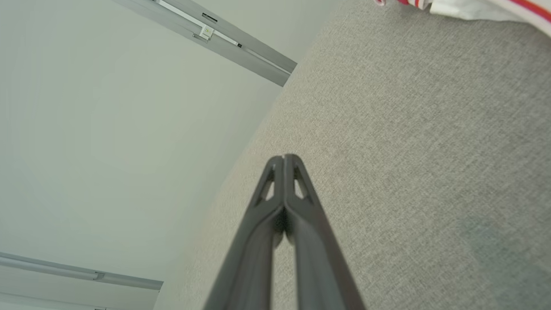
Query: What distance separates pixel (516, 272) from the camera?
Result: Looks like 11.7 cm.
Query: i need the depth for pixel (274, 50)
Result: I'd say 66.3 cm.
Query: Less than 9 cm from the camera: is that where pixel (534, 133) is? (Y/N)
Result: N.
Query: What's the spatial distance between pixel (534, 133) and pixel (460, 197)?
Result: Best guess: 4.4 cm.
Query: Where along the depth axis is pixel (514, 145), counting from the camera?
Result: I'd say 13.0 cm.
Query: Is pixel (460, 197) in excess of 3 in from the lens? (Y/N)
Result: Y.
